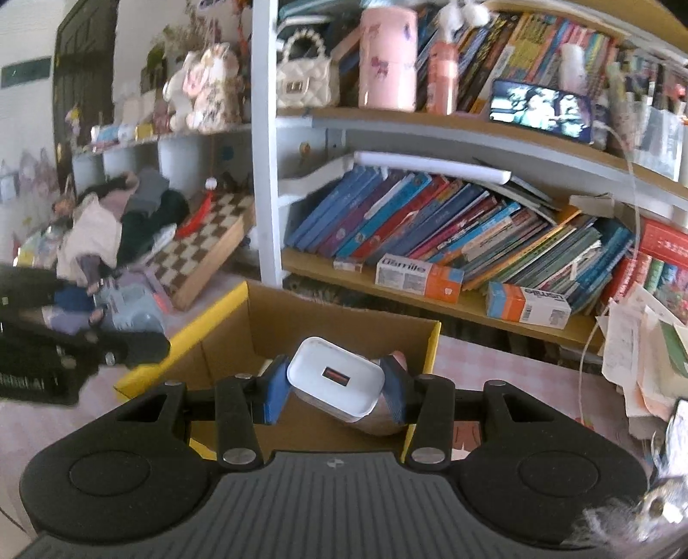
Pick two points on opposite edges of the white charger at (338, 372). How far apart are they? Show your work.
True size ≈ 2.8 cm
Endpoints: (320, 408), (349, 351)
Size in pixels = √((349 − 320)² + (408 − 351)²) = 64 px
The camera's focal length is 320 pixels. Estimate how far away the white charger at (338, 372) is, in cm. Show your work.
Distance from the camera = focal length × true size / size in pixels = 320 × 2.8 / 64 = 14.0 cm
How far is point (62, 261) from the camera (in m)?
0.486
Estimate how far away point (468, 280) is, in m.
0.521
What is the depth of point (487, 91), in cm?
38.6
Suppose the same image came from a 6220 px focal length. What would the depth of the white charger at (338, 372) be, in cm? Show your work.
Distance from the camera = focal length × true size / size in pixels = 6220 × 2.8 / 64 = 272.1 cm
